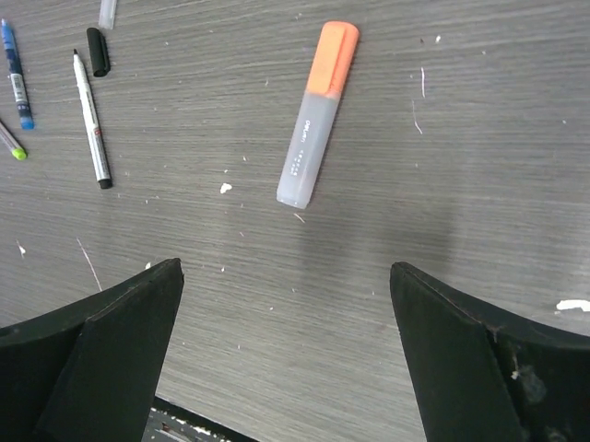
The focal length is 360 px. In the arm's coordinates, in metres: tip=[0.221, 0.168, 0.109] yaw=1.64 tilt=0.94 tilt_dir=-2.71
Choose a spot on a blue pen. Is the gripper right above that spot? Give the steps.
Blue pen: pixel (15, 68)
Spot straight below the gripper: (351, 250)
Offset right in the image ≈ -0.352 m
Offset up in the image ≈ 0.177 m
Image right, in the arm's axes = (cos(yaw), sin(yaw)) = (cos(1.64), sin(1.64)) = (-0.069, 0.998)
Image up, in the arm's axes = (-sin(yaw), cos(yaw)) = (-0.998, -0.069)
Move = offset right × image right + offset up × image up = -0.352 × (-0.069, 0.998) + 0.177 × (-0.998, -0.069) = (-0.152, -0.364) m
New position = tip + move = (0.221, 0.168) + (-0.152, -0.364) = (0.069, -0.196) m
Length of the move = √((-0.152)² + (-0.364)²) = 0.394 m
Lined up (within 0.02 m)? 0.394 ≥ 0.02, so no
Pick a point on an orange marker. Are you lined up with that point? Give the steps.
Orange marker: pixel (338, 37)
Spot straight below the gripper: (351, 250)
Offset right in the image ≈ -0.001 m
Offset up in the image ≈ 0.129 m
Image right, in the arm's axes = (cos(yaw), sin(yaw)) = (cos(1.64), sin(1.64)) = (-0.069, 0.998)
Image up, in the arm's axes = (-sin(yaw), cos(yaw)) = (-0.998, -0.069)
Move = offset right × image right + offset up × image up = -0.001 × (-0.069, 0.998) + 0.129 × (-0.998, -0.069) = (-0.129, -0.010) m
New position = tip + move = (0.221, 0.168) + (-0.129, -0.010) = (0.092, 0.158) m
Length of the move = √((-0.129)² + (-0.010)²) = 0.129 m
Lined up (within 0.02 m)? 0.129 ≥ 0.02, so no
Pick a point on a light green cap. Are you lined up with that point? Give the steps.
Light green cap: pixel (19, 154)
Spot straight below the gripper: (351, 250)
Offset right in the image ≈ -0.351 m
Offset up in the image ≈ 0.089 m
Image right, in the arm's axes = (cos(yaw), sin(yaw)) = (cos(1.64), sin(1.64)) = (-0.069, 0.998)
Image up, in the arm's axes = (-sin(yaw), cos(yaw)) = (-0.998, -0.069)
Move = offset right × image right + offset up × image up = -0.351 × (-0.069, 0.998) + 0.089 × (-0.998, -0.069) = (-0.065, -0.356) m
New position = tip + move = (0.221, 0.168) + (-0.065, -0.356) = (0.156, -0.188) m
Length of the move = √((-0.065)² + (-0.356)²) = 0.362 m
Lined up (within 0.02 m)? 0.362 ≥ 0.02, so no
